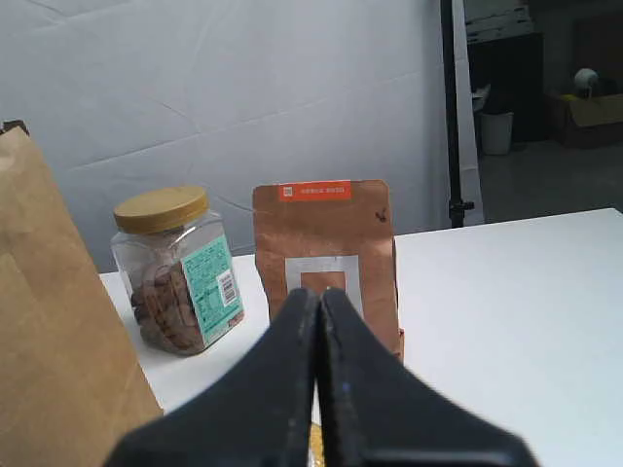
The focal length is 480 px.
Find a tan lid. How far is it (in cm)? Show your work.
Position in the image: (162, 209)
Edge pixels: (116, 221), (208, 198)
Span in the image = √((208 - 116)² + (221 - 198)²) = 95 px
True span ≈ 9.4 cm
Distance = focal length · true span / span in the image = 480 · 9.4 / 95 = 47.5 cm
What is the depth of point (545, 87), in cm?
361.1
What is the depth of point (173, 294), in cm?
51.0
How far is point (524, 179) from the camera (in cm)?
313.7
